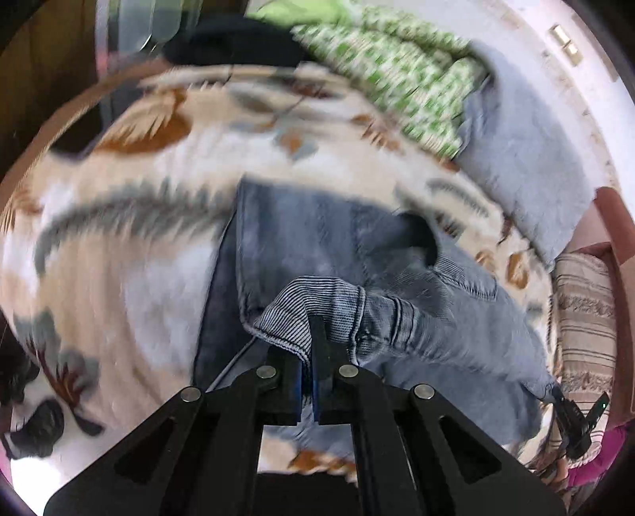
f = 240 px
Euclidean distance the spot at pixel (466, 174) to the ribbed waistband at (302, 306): 57.0 cm
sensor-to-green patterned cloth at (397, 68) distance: 33.9 cm
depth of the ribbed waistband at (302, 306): 11.1 cm
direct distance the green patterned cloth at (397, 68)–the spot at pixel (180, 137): 41.1 cm
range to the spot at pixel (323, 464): 15.5 cm
